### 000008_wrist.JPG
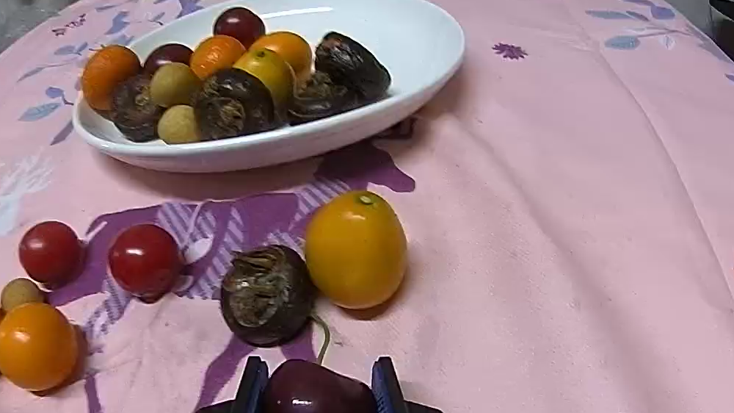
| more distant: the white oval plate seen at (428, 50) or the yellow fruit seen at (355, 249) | white oval plate |
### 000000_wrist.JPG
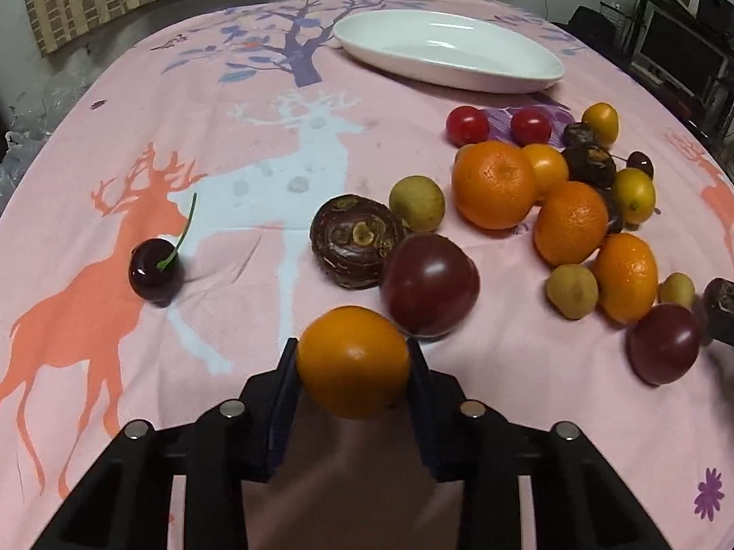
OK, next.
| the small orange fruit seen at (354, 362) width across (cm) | 3.5 |
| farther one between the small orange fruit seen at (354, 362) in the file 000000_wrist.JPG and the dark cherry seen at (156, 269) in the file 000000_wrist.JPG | dark cherry |
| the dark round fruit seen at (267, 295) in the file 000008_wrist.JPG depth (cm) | 15.3 |
